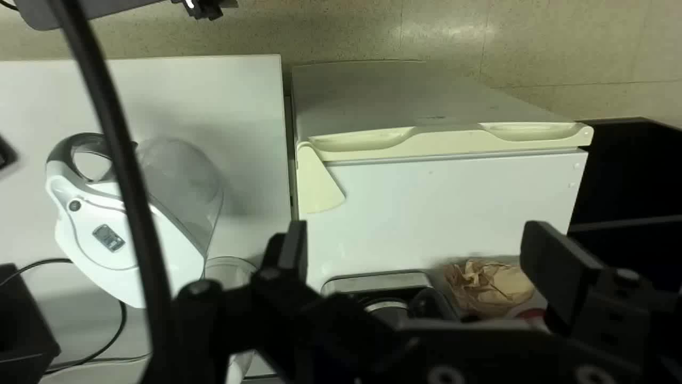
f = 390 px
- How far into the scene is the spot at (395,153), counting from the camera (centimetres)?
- 61.4 cm
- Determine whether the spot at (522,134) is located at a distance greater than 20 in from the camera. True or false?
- true
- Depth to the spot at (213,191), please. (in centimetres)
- 68.9 cm
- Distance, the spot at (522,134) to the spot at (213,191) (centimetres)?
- 52.6 cm
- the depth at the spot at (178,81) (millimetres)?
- 660 mm
